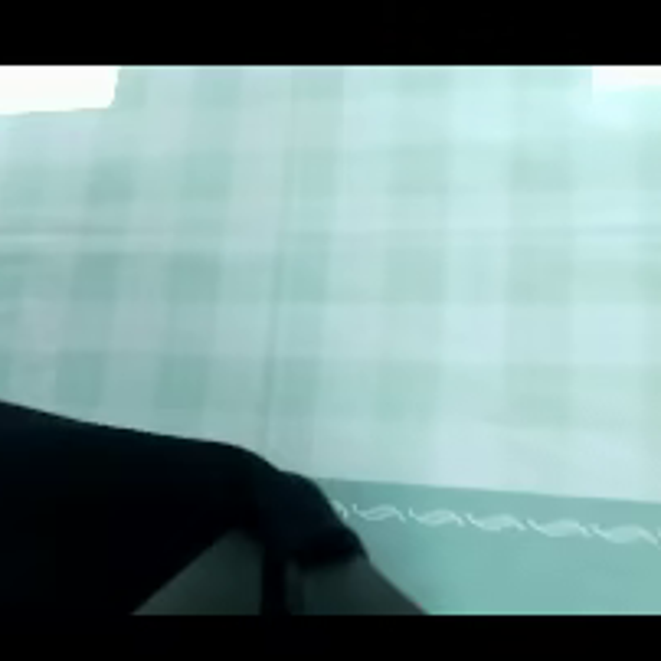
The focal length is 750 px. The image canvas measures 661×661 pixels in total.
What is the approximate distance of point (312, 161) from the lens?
55.4cm

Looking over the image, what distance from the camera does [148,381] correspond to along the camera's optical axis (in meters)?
0.53

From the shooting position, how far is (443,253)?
0.52 m

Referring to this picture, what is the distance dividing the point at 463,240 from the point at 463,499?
0.17 metres

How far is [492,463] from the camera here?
1.544ft

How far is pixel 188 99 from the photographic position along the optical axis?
588mm

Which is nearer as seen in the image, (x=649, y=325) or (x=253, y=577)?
(x=253, y=577)

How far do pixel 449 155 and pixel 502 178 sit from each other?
0.04 meters

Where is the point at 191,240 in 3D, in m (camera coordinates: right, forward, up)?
(-0.103, 0.554, 0.067)

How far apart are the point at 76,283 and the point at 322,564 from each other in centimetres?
46.1

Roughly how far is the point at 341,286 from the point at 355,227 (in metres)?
0.04

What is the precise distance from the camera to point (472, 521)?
1.517 ft

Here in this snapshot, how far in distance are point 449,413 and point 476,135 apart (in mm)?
195

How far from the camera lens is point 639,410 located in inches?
18.32

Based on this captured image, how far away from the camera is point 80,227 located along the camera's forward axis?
575 mm

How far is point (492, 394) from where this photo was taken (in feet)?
1.58

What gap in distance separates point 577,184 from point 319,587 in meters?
0.43

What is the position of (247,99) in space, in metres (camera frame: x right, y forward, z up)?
(-0.064, 0.579, 0.175)

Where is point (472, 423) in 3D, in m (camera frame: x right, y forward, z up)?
(0.090, 0.480, -0.059)

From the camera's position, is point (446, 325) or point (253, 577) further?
point (446, 325)
